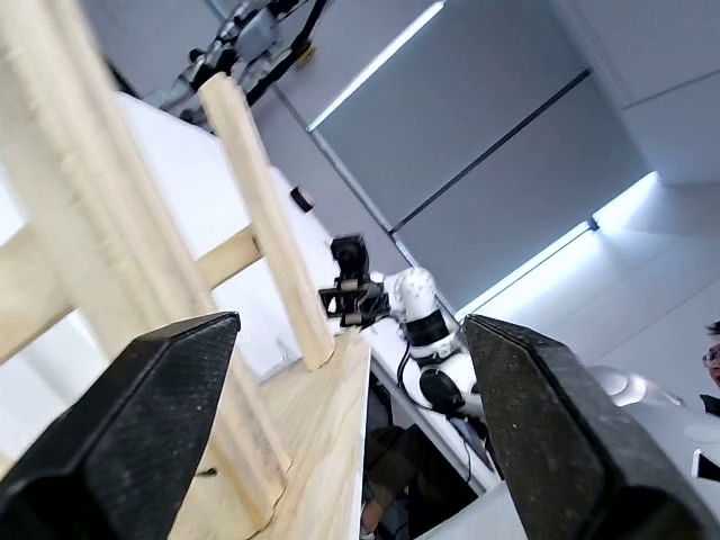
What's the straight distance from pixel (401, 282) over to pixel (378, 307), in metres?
0.051
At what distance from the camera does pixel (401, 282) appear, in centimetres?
49.2
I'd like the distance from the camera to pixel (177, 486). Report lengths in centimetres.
6.7
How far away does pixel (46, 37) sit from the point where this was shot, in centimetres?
10.0
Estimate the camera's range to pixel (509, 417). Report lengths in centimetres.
7.3
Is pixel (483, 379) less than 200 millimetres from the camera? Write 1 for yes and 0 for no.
1
